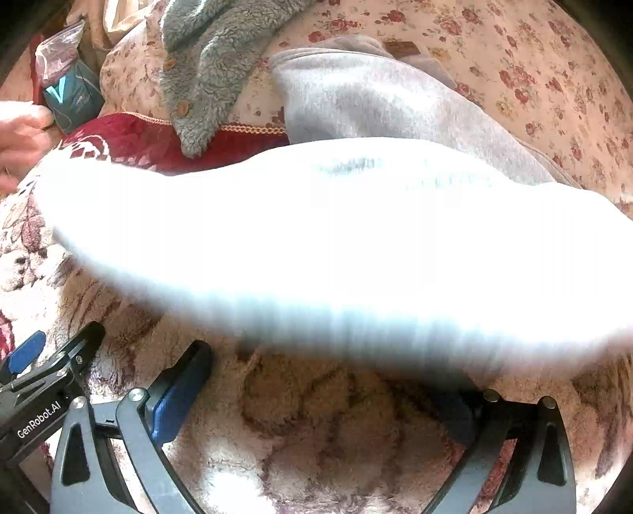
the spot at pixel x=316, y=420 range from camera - 103mm.
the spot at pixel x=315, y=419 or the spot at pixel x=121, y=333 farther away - The spot at pixel x=121, y=333.
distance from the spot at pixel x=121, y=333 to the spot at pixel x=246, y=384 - 103mm.
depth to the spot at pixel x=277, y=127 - 245mm.
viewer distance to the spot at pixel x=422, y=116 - 124mm.
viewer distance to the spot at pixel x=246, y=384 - 112mm.
